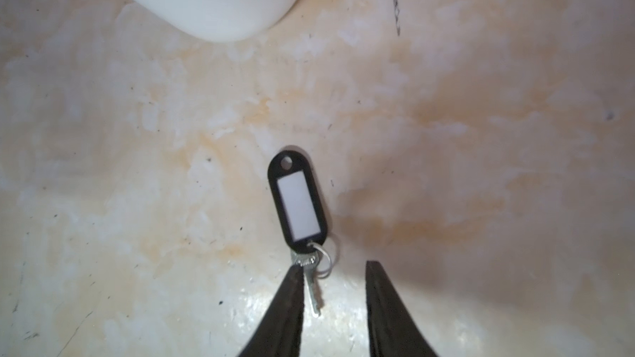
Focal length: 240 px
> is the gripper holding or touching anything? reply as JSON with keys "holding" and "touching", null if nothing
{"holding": null, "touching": null}
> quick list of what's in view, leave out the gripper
small key with black tag, part of a white object, marbled surface
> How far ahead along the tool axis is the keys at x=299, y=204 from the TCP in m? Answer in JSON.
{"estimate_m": 0.033}
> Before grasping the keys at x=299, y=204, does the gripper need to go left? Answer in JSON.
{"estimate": true}
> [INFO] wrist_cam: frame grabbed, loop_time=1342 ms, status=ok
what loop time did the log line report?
1342 ms
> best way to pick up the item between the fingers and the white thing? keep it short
grip the flat tag across its narrow sides
